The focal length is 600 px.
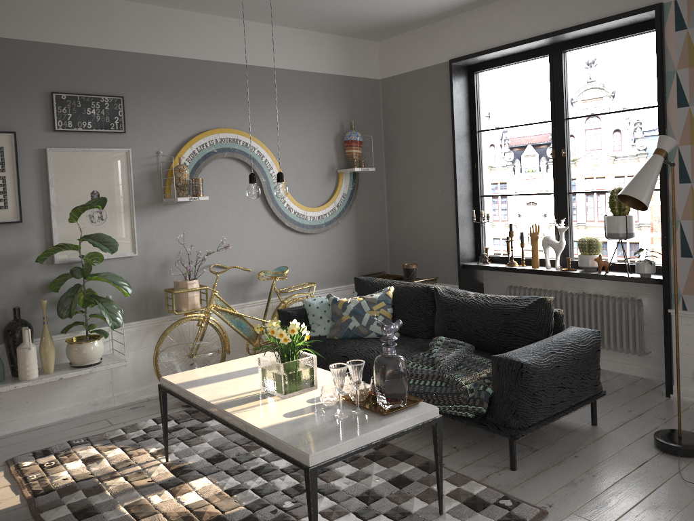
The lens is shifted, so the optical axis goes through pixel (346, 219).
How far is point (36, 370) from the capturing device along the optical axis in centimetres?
385

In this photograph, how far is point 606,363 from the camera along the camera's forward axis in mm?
4696

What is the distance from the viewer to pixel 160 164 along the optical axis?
4642 mm

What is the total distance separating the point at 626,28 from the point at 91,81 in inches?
153

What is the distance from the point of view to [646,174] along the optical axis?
123 inches

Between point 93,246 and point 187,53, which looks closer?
point 93,246

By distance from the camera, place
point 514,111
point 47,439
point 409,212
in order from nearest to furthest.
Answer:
1. point 47,439
2. point 409,212
3. point 514,111

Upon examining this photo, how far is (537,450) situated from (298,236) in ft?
9.32

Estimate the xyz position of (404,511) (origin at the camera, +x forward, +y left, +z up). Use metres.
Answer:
(2.73, -0.26, -1.33)

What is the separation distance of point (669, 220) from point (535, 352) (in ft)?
5.12

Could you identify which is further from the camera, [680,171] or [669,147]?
[680,171]

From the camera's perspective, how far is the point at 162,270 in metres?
4.67

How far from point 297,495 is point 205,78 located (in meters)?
3.30

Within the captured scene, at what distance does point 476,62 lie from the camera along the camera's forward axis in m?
5.34

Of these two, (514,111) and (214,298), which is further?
(514,111)

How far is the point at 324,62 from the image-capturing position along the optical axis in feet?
18.5

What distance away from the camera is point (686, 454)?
3153 millimetres

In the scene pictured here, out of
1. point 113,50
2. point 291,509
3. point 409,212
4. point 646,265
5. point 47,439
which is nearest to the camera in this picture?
point 291,509

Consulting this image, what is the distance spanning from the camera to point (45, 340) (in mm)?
3921

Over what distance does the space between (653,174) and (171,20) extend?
3625 mm

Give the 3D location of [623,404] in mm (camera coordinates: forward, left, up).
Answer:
(3958, -1827, -1221)

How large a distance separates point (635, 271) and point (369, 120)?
9.32 ft

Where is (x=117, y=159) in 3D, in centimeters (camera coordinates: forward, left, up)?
(443, 169, 44)
